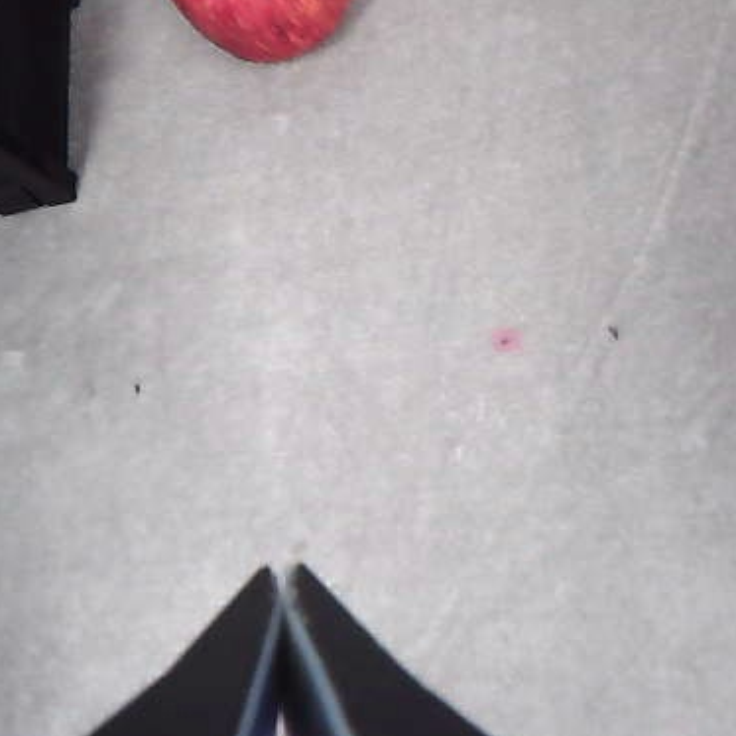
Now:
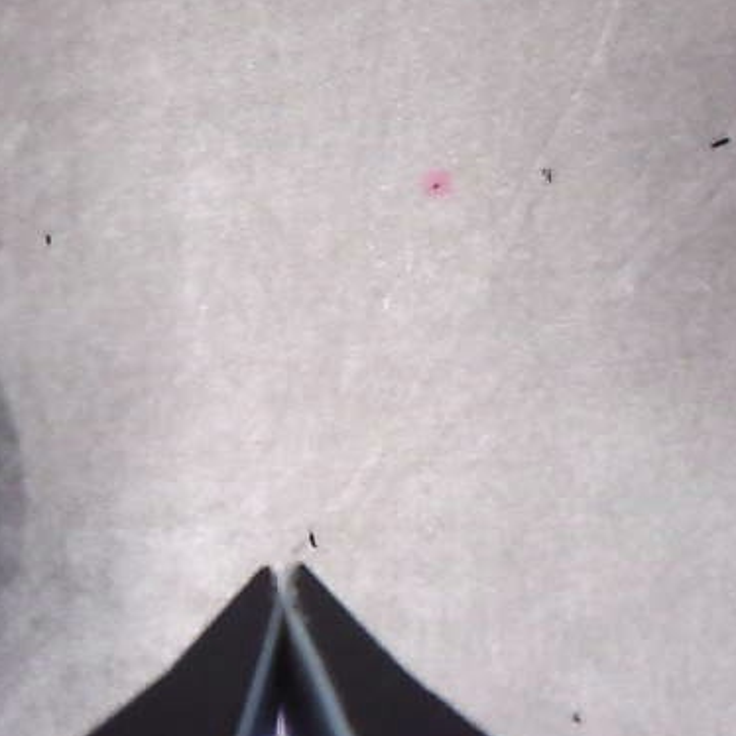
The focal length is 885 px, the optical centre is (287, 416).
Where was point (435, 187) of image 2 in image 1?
[504, 343]
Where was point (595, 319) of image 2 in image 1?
[667, 472]
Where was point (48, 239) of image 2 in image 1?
[137, 388]
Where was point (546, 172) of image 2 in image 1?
[612, 329]
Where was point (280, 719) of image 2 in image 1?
on the gripper
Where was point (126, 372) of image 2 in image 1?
[208, 515]
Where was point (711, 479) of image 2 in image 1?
out of view
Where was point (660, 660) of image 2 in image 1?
out of view
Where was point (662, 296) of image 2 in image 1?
[734, 450]
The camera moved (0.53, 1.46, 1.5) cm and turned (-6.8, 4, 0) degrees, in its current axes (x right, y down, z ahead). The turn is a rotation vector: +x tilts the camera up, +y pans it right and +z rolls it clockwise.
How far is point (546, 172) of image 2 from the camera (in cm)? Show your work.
In image 1: (612, 329)
Lens distortion: small
With the camera's turn undone = (612, 329) rotated by (6.8, -4, 0) degrees = (549, 224)
Disparity in y = 224 - 172 = 52 px
Pixels from centre = 224 - 416 = -192 px
Depth = (focal length × move down - pixels from centre × move ahead) / disparity = (885 × 1.46 - (-192) × 1.5) / 52 = (1292.1 - (-288)) / 52 = 1580.1 / 52 = 30.4 cm
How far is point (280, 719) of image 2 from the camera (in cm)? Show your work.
In image 1: it moves with the camera, so can't triangulate
Depth ≈ 12.2 cm
